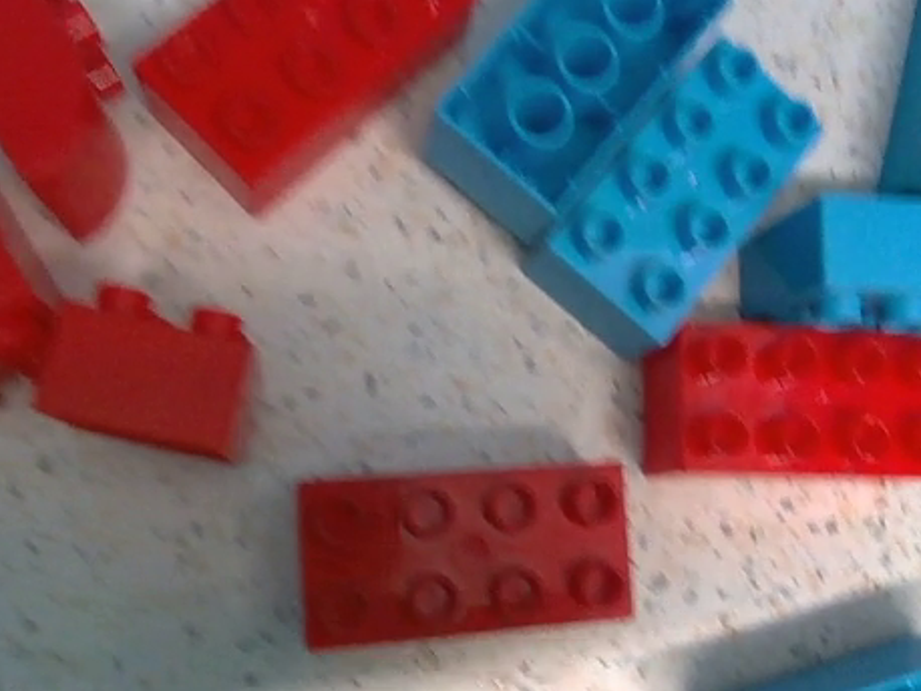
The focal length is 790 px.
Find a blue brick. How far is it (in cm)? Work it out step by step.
Pixel: (562, 89)
Opposite edges: (511, 23), (634, 126)
Size in the image = √((634 − 511)² + (126 − 23)²) = 160 px
Real size ≈ 3.1 cm
Depth = focal length × real size ÷ size in the image = 790 × 3.1 ÷ 160 = 15.3 cm
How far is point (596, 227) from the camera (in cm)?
15.5
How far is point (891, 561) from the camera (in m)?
0.18
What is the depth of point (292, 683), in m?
0.16
